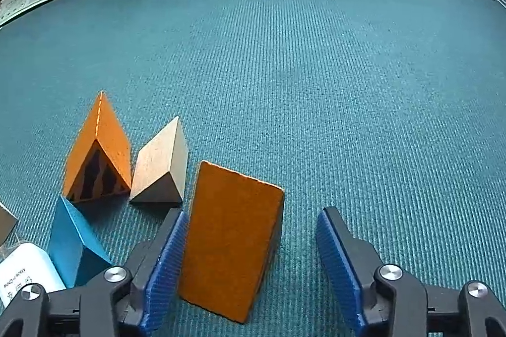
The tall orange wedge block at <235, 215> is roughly 31 mm across.
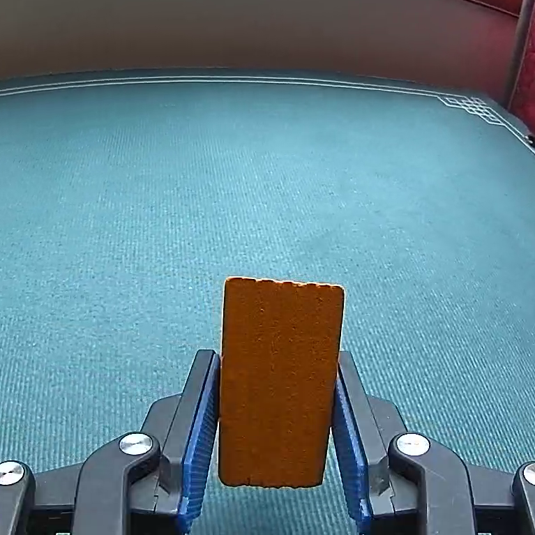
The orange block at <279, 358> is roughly 29 mm across.
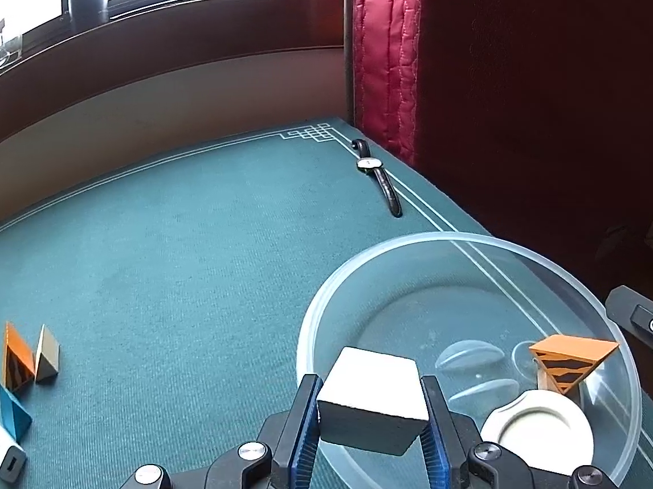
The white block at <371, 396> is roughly 31 mm across.
